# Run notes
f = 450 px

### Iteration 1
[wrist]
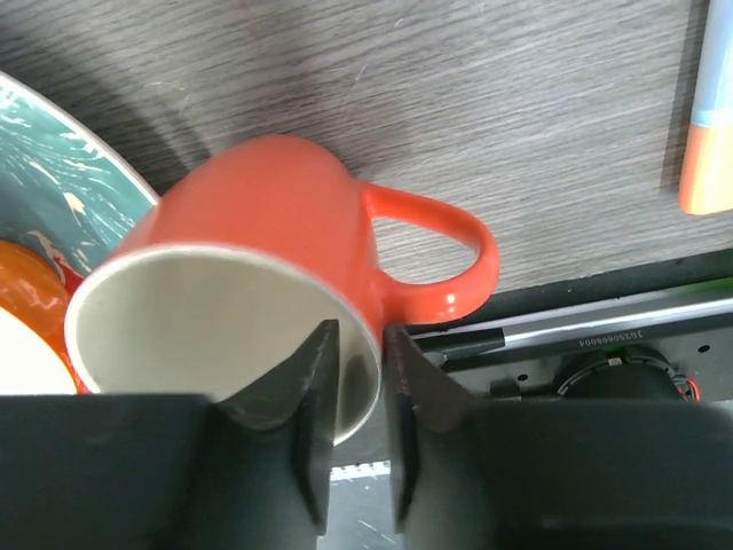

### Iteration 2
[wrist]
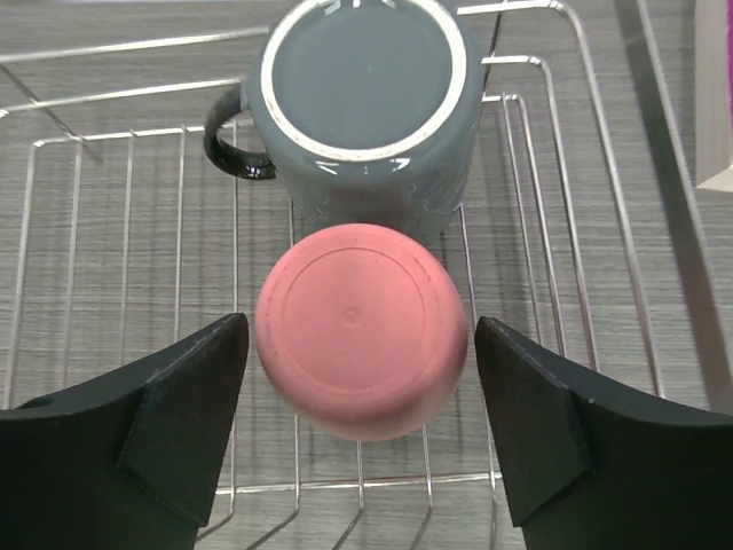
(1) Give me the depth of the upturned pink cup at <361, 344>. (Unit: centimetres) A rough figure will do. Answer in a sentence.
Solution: The upturned pink cup at <361, 344> sits about 11 centimetres away.
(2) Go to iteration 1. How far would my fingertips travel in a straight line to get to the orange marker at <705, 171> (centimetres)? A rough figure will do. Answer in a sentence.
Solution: The fingertips are 15 centimetres from the orange marker at <705, 171>.
